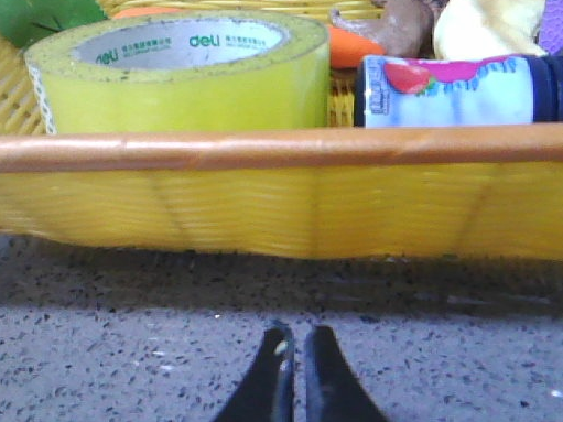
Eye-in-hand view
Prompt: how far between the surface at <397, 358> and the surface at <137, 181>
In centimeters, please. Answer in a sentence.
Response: I get 9.2 cm.

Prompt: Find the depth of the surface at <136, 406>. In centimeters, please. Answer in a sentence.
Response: That's 15.3 cm.

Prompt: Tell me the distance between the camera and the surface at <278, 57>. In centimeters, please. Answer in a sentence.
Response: It's about 18.2 cm away.

